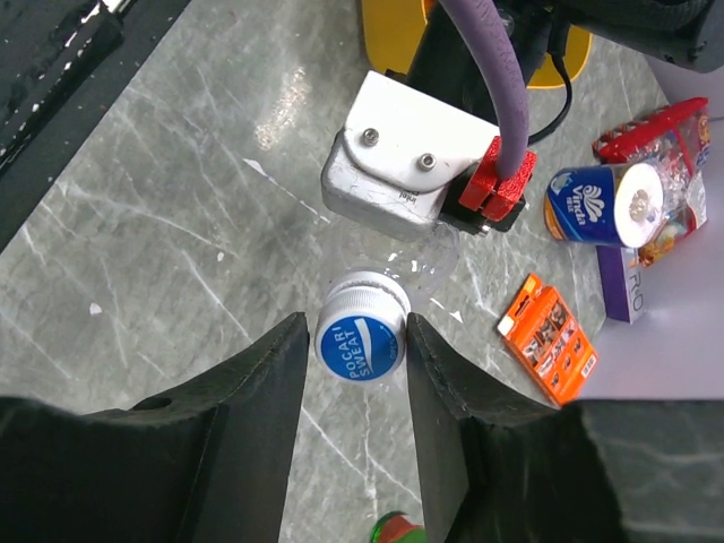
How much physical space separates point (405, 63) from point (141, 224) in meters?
0.26

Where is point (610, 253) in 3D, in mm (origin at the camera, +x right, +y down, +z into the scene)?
(360, -22, 663)

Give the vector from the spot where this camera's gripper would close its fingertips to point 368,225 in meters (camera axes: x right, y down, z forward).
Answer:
(0.004, -0.034, 0.012)

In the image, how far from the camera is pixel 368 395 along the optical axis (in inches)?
19.79

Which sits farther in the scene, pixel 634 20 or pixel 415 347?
pixel 634 20

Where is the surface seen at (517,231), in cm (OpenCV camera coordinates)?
(19.4, -5.0, 58.6)

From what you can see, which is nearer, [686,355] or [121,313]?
[121,313]

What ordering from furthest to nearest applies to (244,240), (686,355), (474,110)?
1. (686,355)
2. (244,240)
3. (474,110)

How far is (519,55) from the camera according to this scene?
192 mm

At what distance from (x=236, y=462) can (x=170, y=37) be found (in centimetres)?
38.3

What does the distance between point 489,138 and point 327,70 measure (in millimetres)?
326

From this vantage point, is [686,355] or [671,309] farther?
[671,309]

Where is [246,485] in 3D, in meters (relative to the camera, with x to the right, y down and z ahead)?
(-0.022, 0.039, 0.079)

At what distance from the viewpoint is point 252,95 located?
394mm

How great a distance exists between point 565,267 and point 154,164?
1.798 feet

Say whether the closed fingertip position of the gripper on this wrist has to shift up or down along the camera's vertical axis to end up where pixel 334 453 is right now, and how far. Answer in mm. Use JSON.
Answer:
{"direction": "down", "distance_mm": 185}

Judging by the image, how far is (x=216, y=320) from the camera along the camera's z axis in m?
0.41

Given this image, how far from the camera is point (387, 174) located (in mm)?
144

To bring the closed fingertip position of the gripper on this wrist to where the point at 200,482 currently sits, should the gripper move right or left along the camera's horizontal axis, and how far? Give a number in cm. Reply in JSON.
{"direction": "left", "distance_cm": 1.8}

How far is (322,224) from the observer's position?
1.460 feet

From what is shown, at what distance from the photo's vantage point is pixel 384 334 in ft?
0.46

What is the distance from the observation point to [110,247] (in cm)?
35.4

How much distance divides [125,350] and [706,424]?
0.41 meters

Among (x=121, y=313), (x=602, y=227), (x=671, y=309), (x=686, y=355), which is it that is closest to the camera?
(x=121, y=313)

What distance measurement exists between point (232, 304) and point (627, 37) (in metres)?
0.35

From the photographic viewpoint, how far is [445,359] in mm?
100

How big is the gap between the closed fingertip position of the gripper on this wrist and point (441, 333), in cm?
41.1
